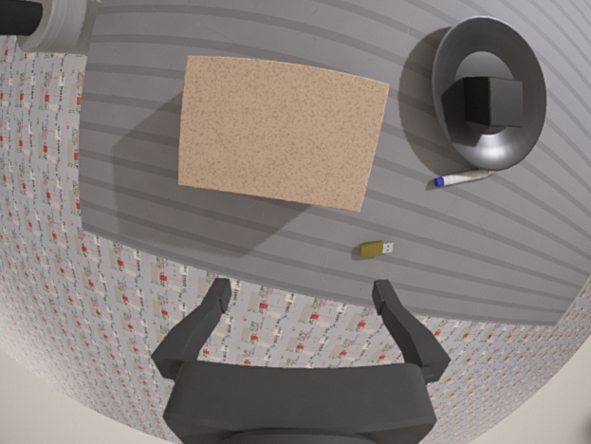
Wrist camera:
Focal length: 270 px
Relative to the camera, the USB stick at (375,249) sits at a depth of 28.2 centimeters.
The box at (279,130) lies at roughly 16.7 centimeters from the camera.
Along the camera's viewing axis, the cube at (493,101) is 17.2 centimeters out.
